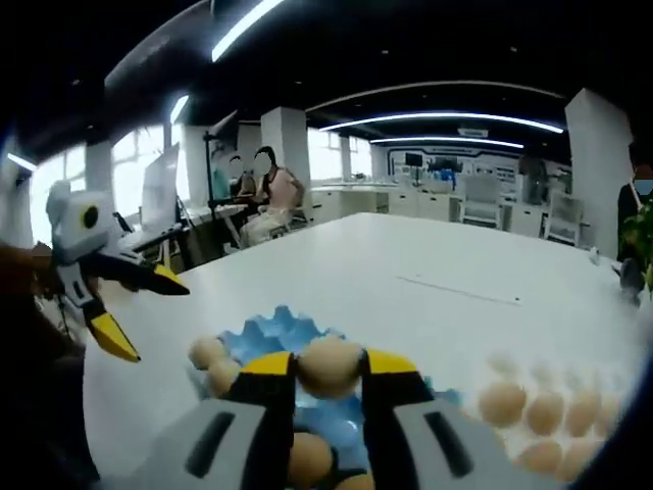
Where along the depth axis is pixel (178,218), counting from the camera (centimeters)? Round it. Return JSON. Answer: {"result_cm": 51}
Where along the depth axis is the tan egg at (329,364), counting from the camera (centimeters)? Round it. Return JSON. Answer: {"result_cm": 10}
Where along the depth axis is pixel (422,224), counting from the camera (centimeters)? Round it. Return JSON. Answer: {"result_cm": 81}
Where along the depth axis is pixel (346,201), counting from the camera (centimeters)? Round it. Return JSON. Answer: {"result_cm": 321}
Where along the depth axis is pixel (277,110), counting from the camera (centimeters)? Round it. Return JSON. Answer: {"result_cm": 359}
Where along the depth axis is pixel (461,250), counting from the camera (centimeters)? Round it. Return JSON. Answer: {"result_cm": 51}
